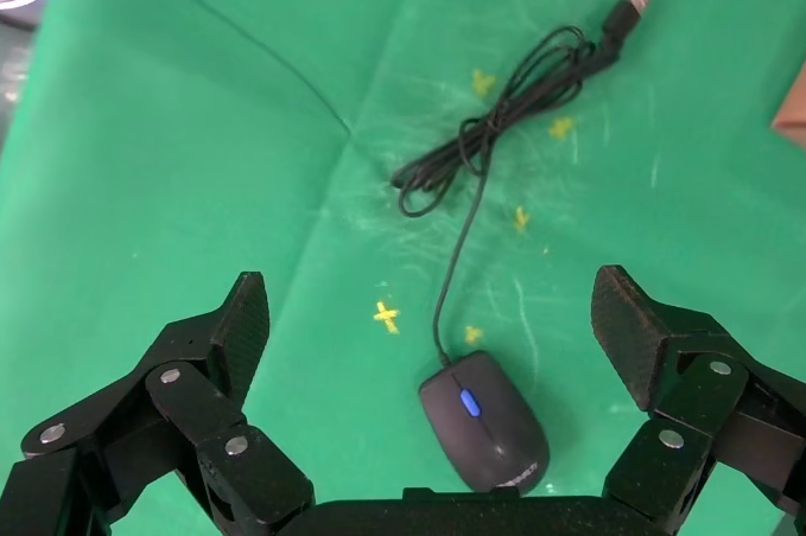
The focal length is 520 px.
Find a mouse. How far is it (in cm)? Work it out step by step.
Pixel: (486, 423)
Endpoints: (445, 454), (527, 403)
Size in the image = √((527 − 445)² + (454 − 403)²) = 97 px
Physical size ≈ 6.0 cm
Distance from the camera = focal length × physical size ÷ size in the image = 520 × 6.0 ÷ 97 = 32.2 cm
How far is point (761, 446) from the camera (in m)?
0.10
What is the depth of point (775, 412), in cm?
9.5
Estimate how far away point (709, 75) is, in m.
0.31
